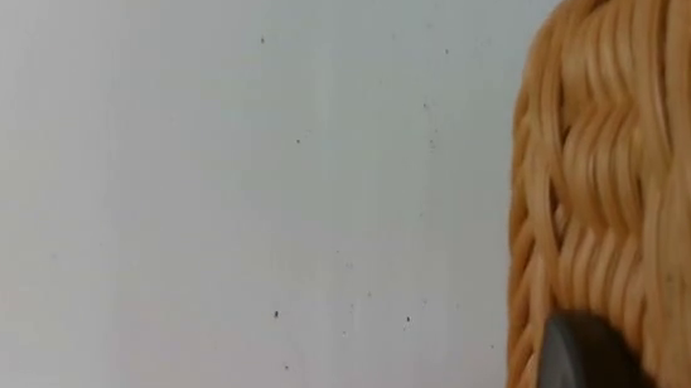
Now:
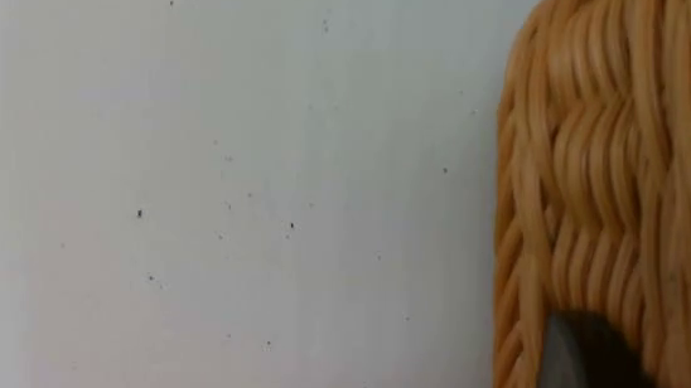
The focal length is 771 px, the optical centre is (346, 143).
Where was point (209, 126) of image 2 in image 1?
[323, 238]
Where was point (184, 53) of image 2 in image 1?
[300, 179]
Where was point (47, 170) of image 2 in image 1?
[194, 283]
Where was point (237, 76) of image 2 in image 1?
[345, 194]
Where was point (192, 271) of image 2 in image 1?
[313, 362]
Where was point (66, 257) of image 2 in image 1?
[210, 352]
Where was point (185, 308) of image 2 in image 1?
out of view
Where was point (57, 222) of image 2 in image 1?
[203, 324]
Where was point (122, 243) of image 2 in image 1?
[255, 340]
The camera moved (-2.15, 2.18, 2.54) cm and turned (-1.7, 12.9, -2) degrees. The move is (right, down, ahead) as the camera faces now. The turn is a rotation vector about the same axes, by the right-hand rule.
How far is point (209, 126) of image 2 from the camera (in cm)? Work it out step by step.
Same point in image 1: (323, 238)
Lens distortion: small
Corrected for the turn = (323, 238) rotated by (1.7, -12.9, 2) degrees = (142, 214)
Parallax in y = 214 − 126 = 88 px
Pixels from centre = 214 − 143 = 71 px
Depth = (focal length × move down − pixels from centre × move ahead) ÷ parallax = (771 × 2.18 − 71 × 2.54) ÷ 88 = (1680.78 − 180.34) ÷ 88 = 1500.44 ÷ 88 = 17.1 cm
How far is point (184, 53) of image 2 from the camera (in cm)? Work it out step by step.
Same point in image 1: (300, 179)
Lens distortion: small
Corrected for the turn = (300, 179) rotated by (1.7, -12.9, 2) degrees = (120, 152)
Parallax in y = 152 − 53 = 99 px
Pixels from centre = 152 − 143 = 9 px
Depth = (focal length × move down − pixels from centre × move ahead) ÷ parallax = (771 × 2.18 − 9 × 2.54) ÷ 99 = (1680.78 − 22.86) ÷ 99 = 1657.92 ÷ 99 = 16.7 cm
